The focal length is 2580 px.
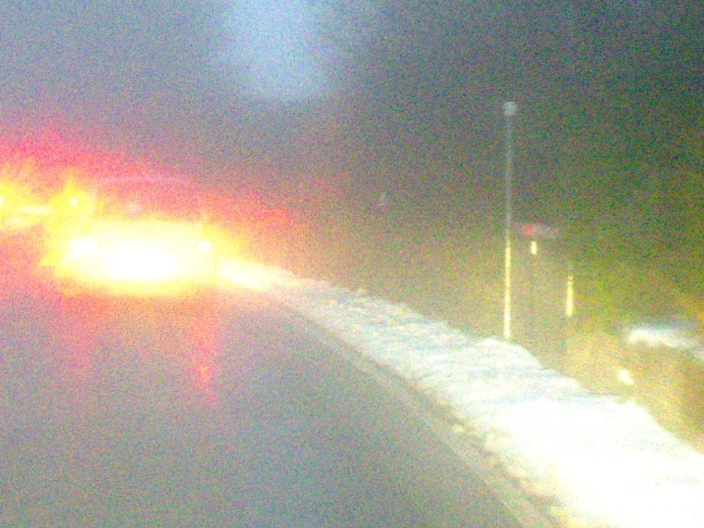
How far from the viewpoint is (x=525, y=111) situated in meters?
20.5

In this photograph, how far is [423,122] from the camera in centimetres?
2621

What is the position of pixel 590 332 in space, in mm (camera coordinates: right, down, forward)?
(1605, 457, 17395)

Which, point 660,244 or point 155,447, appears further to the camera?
point 660,244

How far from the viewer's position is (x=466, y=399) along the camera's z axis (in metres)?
16.9

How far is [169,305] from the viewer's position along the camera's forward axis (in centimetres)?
2697

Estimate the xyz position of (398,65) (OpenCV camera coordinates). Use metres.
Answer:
(0.46, -1.94, 25.26)

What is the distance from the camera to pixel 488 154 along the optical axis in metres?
21.2

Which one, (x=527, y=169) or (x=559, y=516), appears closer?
(x=559, y=516)

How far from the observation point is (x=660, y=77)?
16691 millimetres

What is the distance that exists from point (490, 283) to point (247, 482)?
8444 mm

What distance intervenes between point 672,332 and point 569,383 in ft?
5.40

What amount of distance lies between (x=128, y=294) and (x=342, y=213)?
8.46m

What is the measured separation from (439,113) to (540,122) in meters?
9.08

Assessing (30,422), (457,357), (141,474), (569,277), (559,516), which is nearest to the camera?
(559,516)

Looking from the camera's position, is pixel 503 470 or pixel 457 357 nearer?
pixel 503 470

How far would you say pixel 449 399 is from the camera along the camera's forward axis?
56.3 feet

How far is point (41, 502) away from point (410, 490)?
179 centimetres

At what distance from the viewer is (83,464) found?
1346 centimetres

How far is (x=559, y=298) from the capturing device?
18.8 meters

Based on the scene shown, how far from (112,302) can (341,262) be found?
332 inches

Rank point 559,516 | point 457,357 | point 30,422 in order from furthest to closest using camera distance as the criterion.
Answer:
point 457,357, point 30,422, point 559,516

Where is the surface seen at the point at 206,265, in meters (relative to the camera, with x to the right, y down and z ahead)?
(-1.53, 0.01, 26.99)
